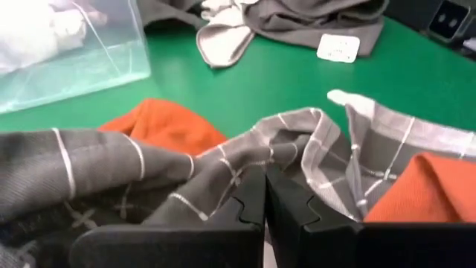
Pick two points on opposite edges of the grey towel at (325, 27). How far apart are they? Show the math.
True size ≈ 19.6 cm
Opposite edges: (251, 27), (381, 27)
Apparent size = 381 - 251 = 130 px
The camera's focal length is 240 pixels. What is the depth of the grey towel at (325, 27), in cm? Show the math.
Distance from the camera = focal length × true size / apparent size = 240 × 19.6 / 130 = 36.2 cm
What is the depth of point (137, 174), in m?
0.127
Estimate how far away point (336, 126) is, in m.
0.179
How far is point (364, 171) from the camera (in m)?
0.181
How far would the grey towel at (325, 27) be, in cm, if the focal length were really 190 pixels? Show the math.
Distance from the camera = focal length × true size / apparent size = 190 × 19.6 / 130 = 28.6 cm
